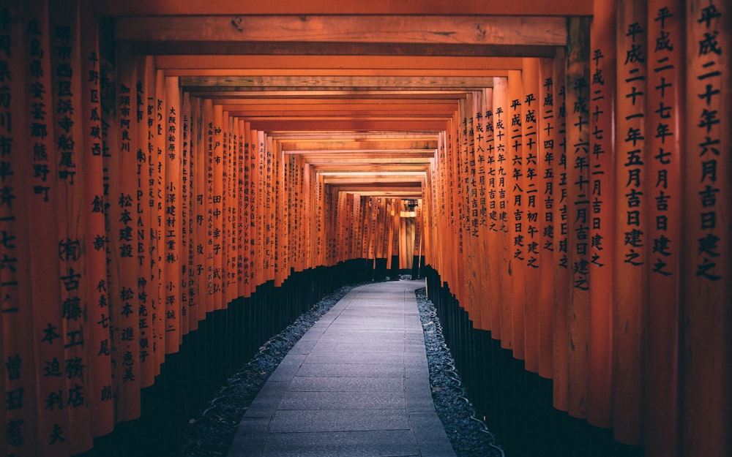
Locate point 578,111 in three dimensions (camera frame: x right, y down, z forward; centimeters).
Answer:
(131, -72, 321)

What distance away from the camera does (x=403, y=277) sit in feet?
83.6

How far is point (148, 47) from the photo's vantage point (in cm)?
395

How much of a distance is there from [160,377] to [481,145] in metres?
3.77

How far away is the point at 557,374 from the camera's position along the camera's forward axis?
335cm

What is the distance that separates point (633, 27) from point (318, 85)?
3.63 metres

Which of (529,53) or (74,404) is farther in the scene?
(529,53)

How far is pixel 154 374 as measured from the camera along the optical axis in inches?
171

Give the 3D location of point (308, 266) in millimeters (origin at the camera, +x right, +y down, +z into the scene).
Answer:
(-1512, 1002, 13750)

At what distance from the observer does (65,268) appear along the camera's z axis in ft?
9.62

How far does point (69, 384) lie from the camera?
9.63 ft

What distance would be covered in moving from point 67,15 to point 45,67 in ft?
1.40

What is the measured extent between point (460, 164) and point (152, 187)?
12.5ft

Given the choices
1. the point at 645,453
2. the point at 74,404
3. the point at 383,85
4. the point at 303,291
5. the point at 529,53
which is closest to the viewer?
the point at 645,453

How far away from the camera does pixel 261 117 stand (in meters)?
7.36

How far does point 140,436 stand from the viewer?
4094 millimetres

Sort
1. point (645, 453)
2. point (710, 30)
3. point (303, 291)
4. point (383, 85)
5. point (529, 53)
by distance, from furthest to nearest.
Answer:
point (303, 291) → point (383, 85) → point (529, 53) → point (645, 453) → point (710, 30)

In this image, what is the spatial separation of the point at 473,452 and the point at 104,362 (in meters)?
3.38

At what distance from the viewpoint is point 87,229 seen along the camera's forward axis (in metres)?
3.23

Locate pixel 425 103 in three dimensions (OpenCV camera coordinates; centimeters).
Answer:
(76, -159, 664)

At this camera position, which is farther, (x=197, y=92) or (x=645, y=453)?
(x=197, y=92)

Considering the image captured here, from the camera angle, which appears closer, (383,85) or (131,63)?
(131,63)

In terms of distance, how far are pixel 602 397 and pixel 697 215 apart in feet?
4.09
